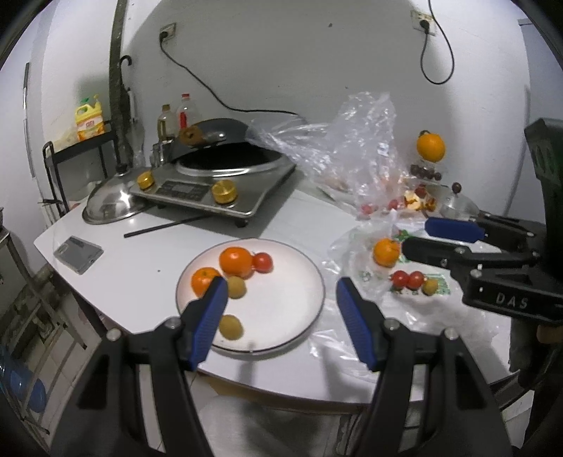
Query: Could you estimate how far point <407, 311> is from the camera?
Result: The depth is 23.9 cm.
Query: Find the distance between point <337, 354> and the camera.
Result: It's 19.7 cm away.
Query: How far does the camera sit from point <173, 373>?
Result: Approximately 5.0 cm.
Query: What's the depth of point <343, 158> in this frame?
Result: It's about 41.7 cm away.
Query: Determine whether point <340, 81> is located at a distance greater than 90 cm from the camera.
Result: no
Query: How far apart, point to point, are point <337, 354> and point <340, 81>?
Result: My estimate is 73.1 cm.
